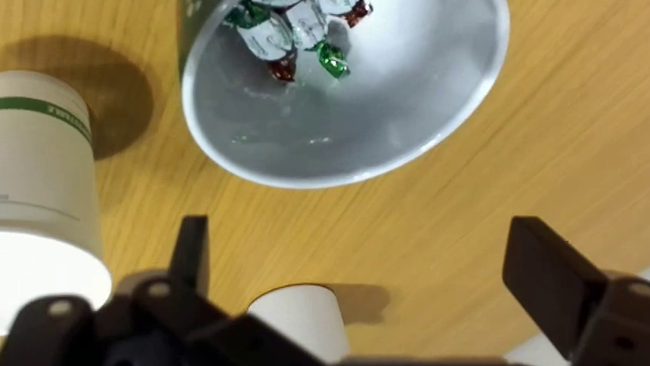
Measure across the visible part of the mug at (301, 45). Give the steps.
Real size ≈ 12.0 cm
Opposite edges: (178, 45), (507, 45)
Apparent size = 507 − 178 = 329 px
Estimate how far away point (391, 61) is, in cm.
25.9
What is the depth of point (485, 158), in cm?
41.5
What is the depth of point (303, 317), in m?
0.507
